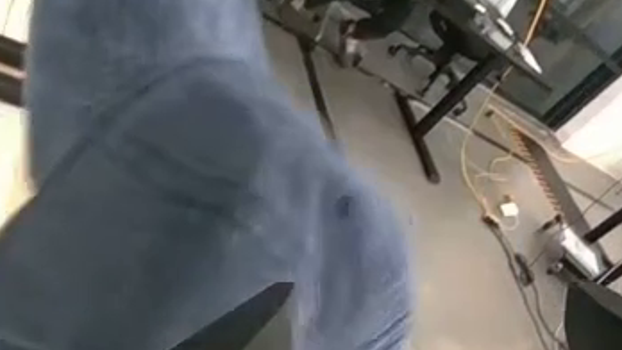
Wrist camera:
What is the direct line distance between the cap at (x=172, y=213) and the spot at (x=272, y=211)? Tell me briefly.
Looks like 32 mm.

Quick one: depth of the cap at (x=172, y=213)? Tell me briefly.
Roughly 196 mm from the viewpoint.

Not the pixel distance, the real one: how far is the spot at (x=463, y=91) from the spot at (x=56, y=16)? Tell me briefly.
I'd say 3109 mm.

Tell me the distance from the viewpoint to the spot at (x=168, y=91). Tell me briefly.
It's 210 mm away.

The spot at (x=56, y=16) is how far from the camera? Tell me briefly.
About 230 mm from the camera.

